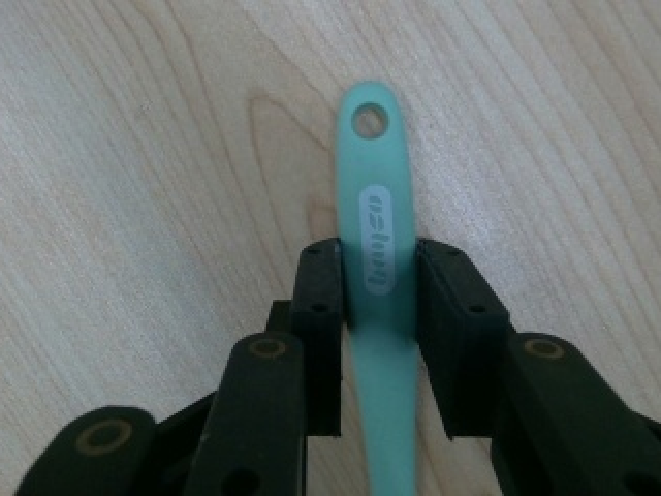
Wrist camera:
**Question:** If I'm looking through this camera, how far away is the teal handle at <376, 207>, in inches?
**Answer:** 3.4 inches

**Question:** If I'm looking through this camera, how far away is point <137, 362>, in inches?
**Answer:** 4.5 inches

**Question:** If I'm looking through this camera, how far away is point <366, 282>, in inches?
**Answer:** 3.4 inches

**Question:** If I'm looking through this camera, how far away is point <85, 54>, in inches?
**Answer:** 4.0 inches

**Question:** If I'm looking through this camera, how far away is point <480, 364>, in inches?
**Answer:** 2.8 inches

